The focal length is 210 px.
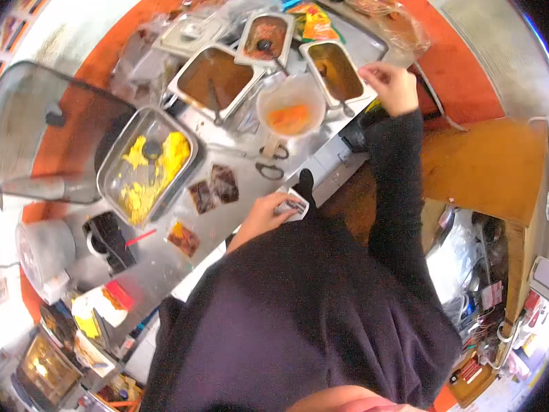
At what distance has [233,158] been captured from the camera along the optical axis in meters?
0.52

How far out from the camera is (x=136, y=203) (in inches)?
19.72

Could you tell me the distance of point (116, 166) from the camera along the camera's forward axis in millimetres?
471

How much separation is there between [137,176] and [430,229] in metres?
0.96

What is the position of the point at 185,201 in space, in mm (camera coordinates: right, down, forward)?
(-236, -11, 521)

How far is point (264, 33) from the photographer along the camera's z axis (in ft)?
1.31

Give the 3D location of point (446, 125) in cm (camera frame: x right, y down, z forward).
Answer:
(74.6, -34.5, 62.9)

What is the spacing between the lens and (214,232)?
0.54 metres

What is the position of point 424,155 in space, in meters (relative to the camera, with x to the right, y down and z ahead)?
(0.595, -0.197, 0.654)

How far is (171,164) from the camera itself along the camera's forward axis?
45.4 centimetres

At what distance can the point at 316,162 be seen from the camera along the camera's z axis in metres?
1.36

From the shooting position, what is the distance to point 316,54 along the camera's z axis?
0.44m

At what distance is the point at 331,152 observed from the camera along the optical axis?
53.80 inches
